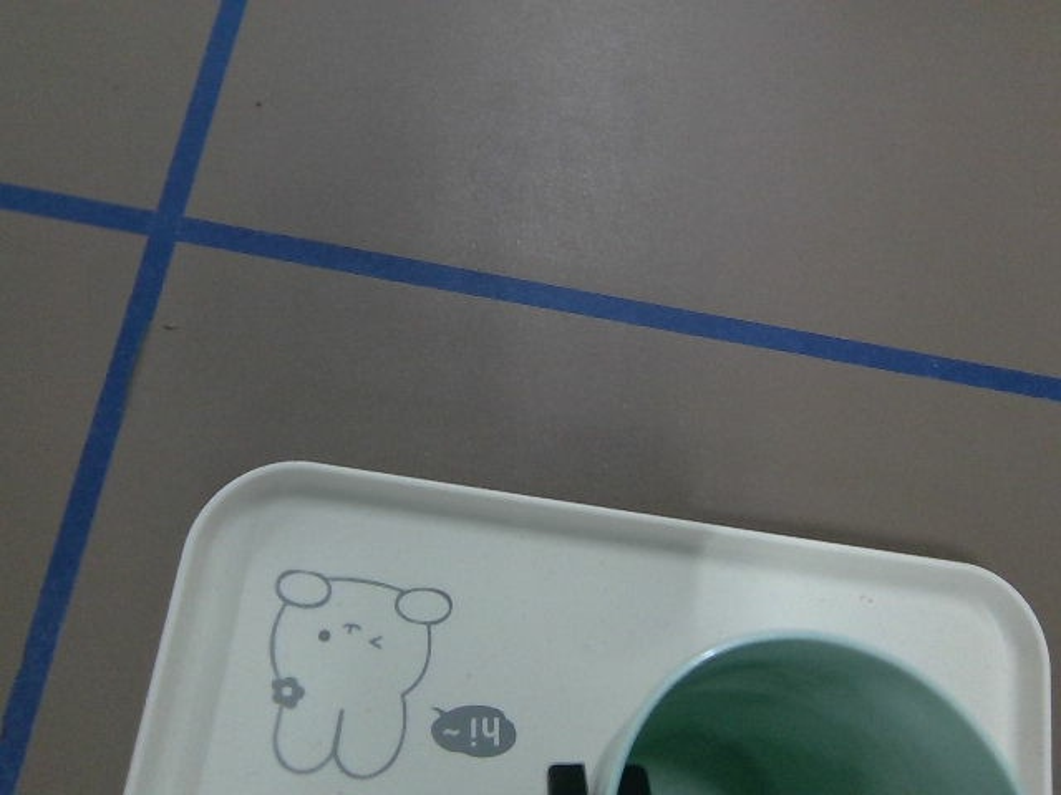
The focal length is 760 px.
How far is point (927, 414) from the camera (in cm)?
30.9
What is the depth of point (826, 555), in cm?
28.7
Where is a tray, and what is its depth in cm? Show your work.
Location: (503, 628)
Edges: (164, 628), (1040, 628)
Span in the image = 1040 - 164 = 876 px
Physical span ≈ 31.4 cm
Depth = focal length · physical span / span in the image = 760 · 31.4 / 876 = 27.2 cm
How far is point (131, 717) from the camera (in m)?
0.252
